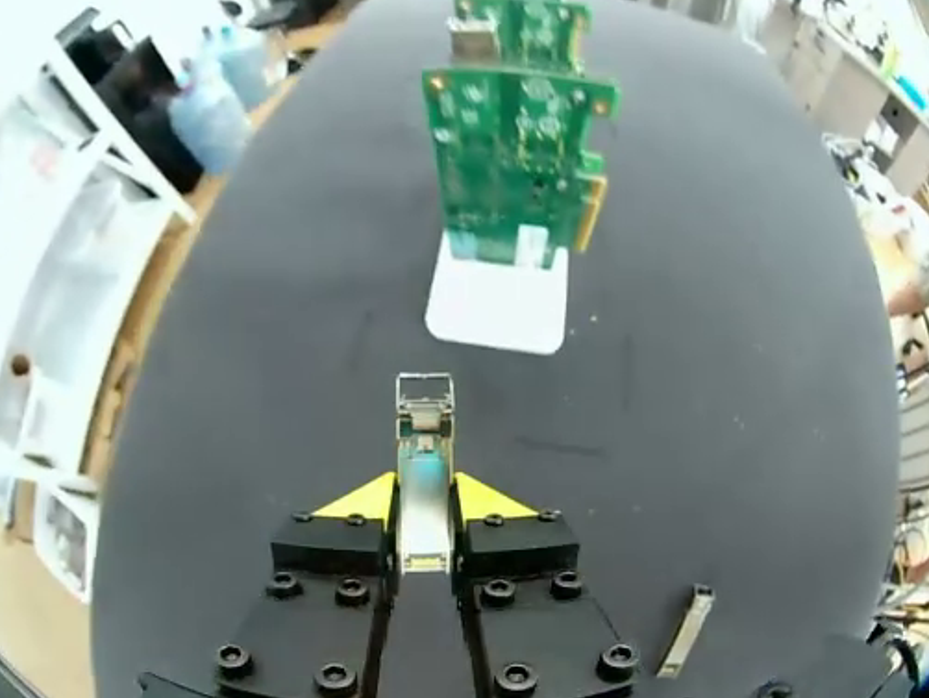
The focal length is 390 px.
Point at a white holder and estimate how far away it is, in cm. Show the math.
Pixel: (483, 302)
Edges: (431, 286), (565, 303)
Apparent size = sqrt((565 - 431)^2 + (303 - 286)^2) = 135 px
Physical size ≈ 8.3 cm
Depth = focal length * physical size / apparent size = 390 * 8.3 / 135 = 24.0 cm
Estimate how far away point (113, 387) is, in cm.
104.9
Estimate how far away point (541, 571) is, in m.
0.07
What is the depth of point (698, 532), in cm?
16.4
